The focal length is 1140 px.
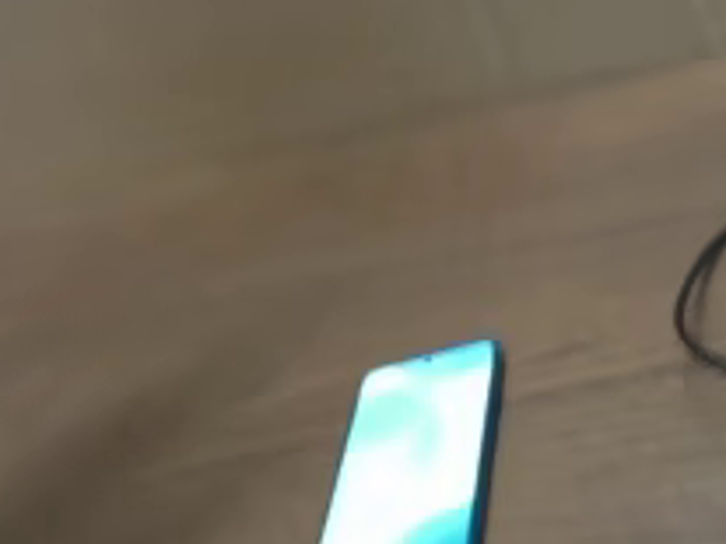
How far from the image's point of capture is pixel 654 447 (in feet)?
1.508

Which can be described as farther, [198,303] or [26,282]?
[26,282]

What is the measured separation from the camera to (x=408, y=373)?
1.847 ft

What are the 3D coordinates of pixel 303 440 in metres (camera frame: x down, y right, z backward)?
(0.083, -0.027, -0.578)

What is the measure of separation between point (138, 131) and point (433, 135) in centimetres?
25.7

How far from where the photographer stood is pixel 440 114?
790mm

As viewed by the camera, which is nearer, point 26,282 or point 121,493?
point 121,493

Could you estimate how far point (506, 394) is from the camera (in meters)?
0.530

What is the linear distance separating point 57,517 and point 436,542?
246 millimetres

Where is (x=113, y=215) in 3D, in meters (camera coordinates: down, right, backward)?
(-0.044, -0.183, -0.908)

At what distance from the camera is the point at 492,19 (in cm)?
73.0

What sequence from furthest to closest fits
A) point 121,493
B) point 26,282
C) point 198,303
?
1. point 26,282
2. point 198,303
3. point 121,493

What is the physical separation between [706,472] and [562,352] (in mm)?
112

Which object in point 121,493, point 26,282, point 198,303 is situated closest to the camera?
point 121,493

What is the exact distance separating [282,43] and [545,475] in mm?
430

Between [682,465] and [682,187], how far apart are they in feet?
0.640

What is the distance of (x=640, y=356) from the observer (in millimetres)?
507

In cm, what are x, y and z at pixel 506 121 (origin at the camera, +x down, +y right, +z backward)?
(-9.9, 9.6, -73.8)

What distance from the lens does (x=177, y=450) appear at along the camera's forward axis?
2.040 ft

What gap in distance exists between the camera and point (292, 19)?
79.0 centimetres

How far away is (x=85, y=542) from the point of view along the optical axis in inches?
23.50

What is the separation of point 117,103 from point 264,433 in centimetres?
39.2
